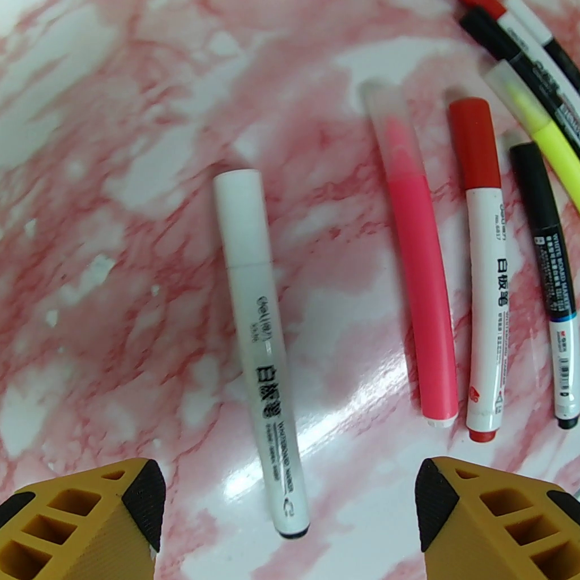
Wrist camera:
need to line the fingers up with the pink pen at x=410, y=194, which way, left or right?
right
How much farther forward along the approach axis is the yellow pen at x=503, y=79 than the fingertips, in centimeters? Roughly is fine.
9 centimeters
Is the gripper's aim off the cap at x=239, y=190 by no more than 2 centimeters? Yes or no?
no
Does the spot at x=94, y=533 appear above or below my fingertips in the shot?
below
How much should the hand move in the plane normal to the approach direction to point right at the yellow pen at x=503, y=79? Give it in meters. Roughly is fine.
right by 0.11 meters, up by 0.11 meters
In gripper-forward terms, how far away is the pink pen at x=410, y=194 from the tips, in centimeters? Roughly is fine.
7 centimeters
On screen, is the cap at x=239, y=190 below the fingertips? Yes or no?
no
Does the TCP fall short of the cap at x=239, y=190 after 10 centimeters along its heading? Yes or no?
no
